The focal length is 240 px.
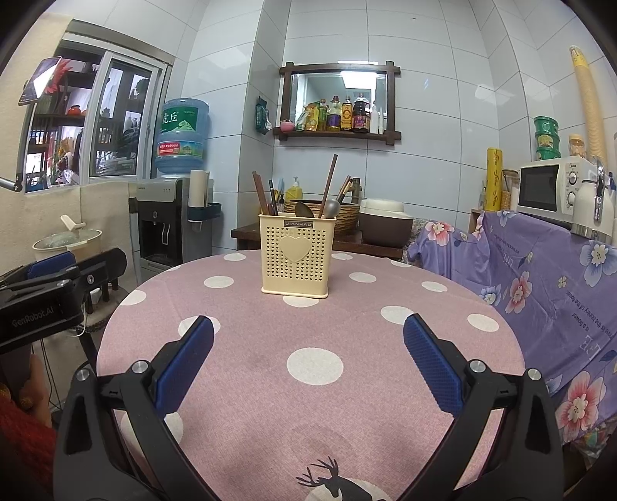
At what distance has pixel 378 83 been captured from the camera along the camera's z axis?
1159 mm

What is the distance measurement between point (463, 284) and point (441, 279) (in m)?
0.356

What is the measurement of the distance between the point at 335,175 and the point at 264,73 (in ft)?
2.525

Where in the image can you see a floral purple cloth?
(540, 278)

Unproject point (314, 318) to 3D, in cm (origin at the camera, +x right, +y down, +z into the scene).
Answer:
(1.0, 11.3, 37.6)

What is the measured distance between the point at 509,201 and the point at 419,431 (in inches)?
48.97

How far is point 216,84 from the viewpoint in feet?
3.303

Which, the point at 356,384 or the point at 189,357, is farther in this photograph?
the point at 356,384

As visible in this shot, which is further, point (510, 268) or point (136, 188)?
point (136, 188)

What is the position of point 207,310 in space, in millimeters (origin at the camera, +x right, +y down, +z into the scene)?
(-172, 105, 369)

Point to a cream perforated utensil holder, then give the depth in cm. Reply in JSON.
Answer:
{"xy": [297, 259], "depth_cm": 43.8}

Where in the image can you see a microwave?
[552,189]

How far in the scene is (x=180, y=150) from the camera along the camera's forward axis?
0.919 metres

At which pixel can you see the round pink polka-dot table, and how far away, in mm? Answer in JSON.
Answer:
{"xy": [270, 385], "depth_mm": 223}

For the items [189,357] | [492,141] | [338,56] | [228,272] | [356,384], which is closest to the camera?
[189,357]

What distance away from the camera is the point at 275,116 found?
1.346 meters

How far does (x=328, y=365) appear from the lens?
0.862 ft

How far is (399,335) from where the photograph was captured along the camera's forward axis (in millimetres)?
328

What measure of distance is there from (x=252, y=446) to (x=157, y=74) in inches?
62.58

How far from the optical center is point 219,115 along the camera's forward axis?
1043 mm

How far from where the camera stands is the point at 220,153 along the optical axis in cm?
109.2
